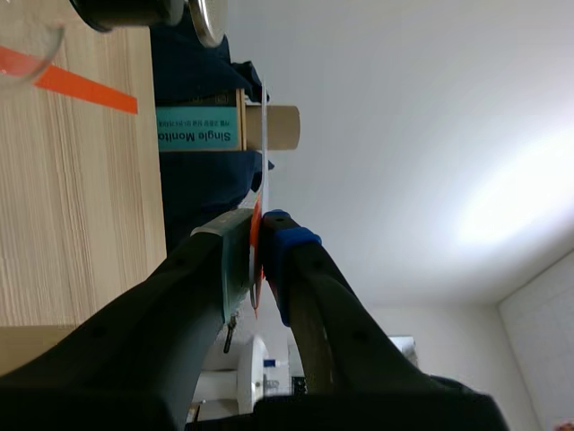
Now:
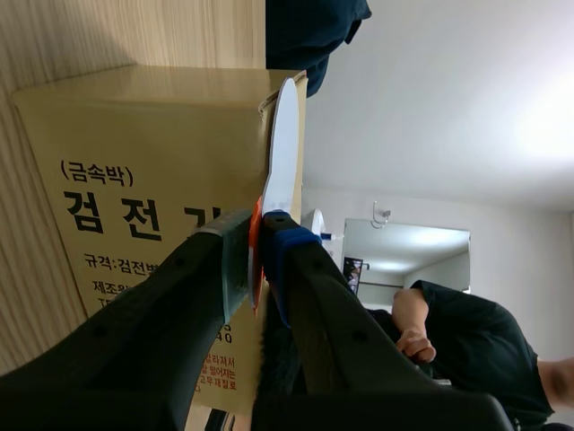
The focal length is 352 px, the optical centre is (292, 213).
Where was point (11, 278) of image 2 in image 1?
out of view
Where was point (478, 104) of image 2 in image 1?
[391, 220]
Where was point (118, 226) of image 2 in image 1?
out of view
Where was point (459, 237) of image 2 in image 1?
[404, 343]
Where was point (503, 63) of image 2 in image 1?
[404, 185]
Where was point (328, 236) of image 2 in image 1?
[272, 362]
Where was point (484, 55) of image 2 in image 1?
[387, 180]
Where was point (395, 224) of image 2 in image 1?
hidden
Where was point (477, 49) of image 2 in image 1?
[379, 176]
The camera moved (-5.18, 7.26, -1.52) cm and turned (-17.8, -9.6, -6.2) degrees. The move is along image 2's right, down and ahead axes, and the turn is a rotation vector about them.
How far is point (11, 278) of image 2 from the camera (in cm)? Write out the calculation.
Match in image 1: out of view, so can't triangulate
Depth by eye ≈ 15.3 cm
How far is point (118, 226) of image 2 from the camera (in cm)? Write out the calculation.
Match in image 1: out of view, so can't triangulate
Depth by eye ≈ 15.3 cm
